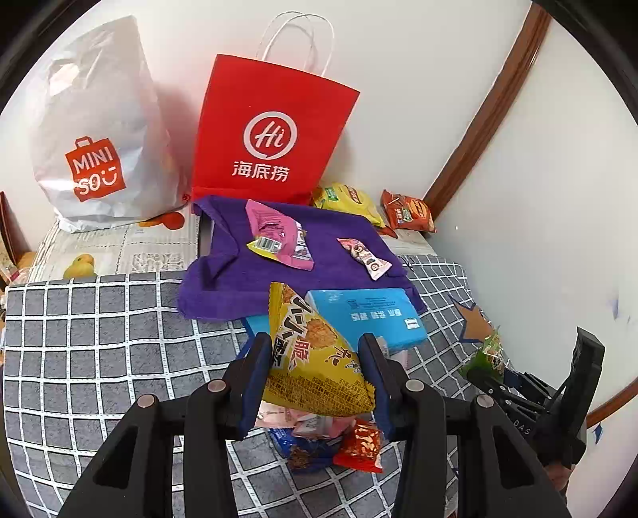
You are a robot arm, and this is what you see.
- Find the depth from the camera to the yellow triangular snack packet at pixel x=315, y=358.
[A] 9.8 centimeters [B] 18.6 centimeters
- [A]
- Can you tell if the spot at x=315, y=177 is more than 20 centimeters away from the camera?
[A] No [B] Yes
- [B]
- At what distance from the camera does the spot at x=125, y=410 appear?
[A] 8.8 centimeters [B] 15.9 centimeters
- [B]
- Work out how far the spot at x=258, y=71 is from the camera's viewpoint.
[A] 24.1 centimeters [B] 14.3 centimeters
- [A]
